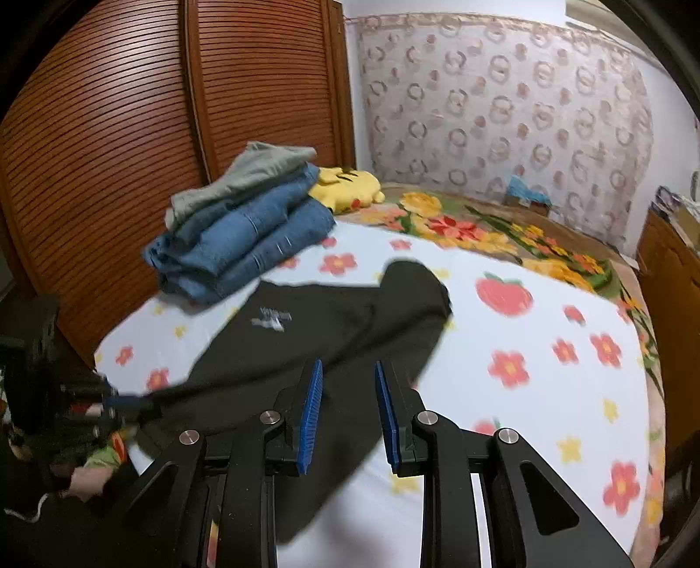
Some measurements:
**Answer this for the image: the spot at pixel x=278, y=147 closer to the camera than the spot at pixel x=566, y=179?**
Yes

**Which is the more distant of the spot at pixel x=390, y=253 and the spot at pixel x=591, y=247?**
spot at pixel x=591, y=247

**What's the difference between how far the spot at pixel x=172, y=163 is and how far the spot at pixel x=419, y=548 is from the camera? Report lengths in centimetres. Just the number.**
51.9

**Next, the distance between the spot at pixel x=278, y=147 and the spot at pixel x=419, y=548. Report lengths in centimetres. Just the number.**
44.8

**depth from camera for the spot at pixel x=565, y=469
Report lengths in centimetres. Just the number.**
13.5

